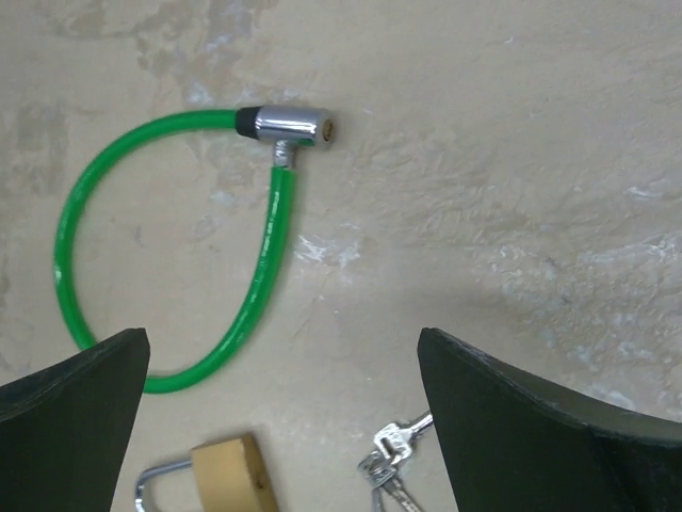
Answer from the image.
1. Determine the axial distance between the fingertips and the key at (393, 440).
That'd be 0.018 meters.
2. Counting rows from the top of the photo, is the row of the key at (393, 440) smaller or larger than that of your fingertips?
The row number is larger for the key at (393, 440).
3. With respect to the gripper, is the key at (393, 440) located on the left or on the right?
Right for the key at (393, 440).
